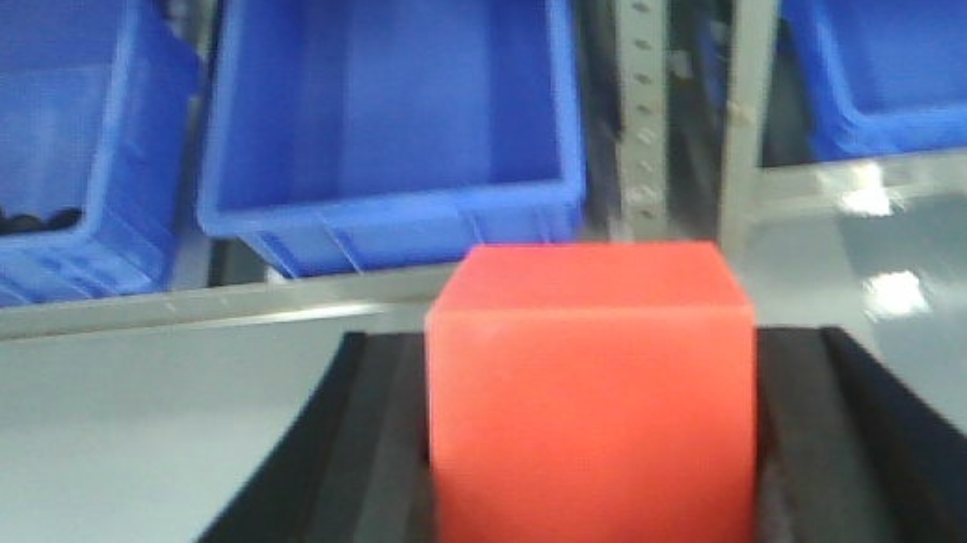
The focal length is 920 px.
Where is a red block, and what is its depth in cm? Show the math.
Position in the image: (594, 369)
Opposite edges: (431, 432), (754, 429)
Span in the image = √((754 - 431)² + (432 - 429)²) = 323 px
True span ≈ 3.3 cm
Depth = focal length × true span / span in the image = 920 × 3.3 / 323 = 9.4 cm
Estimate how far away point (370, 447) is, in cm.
8.8
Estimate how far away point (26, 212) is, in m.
0.996
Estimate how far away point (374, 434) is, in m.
0.090
